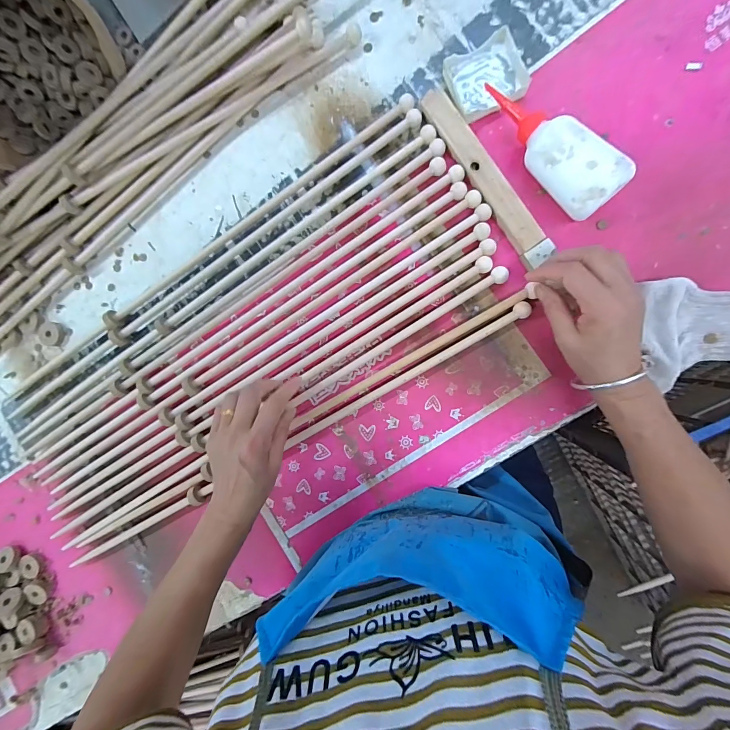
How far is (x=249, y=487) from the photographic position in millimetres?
342

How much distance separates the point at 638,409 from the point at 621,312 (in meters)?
0.09

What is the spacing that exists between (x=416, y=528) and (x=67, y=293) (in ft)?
1.88

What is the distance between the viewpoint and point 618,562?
3.080 feet

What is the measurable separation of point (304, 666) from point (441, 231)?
422 millimetres

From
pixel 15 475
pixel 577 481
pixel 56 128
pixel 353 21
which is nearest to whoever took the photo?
pixel 353 21

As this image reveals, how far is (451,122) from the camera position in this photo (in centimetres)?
37.8

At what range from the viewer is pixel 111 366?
0.48 m

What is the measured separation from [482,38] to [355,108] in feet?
0.53

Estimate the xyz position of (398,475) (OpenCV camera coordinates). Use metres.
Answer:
(0.041, 0.138, 0.418)

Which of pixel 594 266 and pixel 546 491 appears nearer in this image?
pixel 594 266

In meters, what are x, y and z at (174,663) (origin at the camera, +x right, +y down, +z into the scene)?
(-0.182, 0.285, 0.319)

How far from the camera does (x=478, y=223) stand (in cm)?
38.2

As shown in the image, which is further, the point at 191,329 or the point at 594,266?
the point at 191,329

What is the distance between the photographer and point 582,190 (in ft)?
1.09

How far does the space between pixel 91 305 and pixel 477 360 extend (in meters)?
0.54

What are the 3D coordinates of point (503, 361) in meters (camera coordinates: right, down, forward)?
(0.163, -0.005, 0.394)

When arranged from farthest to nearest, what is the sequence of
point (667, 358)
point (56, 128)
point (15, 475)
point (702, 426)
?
1. point (702, 426)
2. point (15, 475)
3. point (56, 128)
4. point (667, 358)

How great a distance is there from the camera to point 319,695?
0.670 feet

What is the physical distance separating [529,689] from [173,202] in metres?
0.60

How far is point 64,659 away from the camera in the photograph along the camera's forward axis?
502 millimetres

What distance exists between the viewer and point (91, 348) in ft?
1.57

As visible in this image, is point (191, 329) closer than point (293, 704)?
No
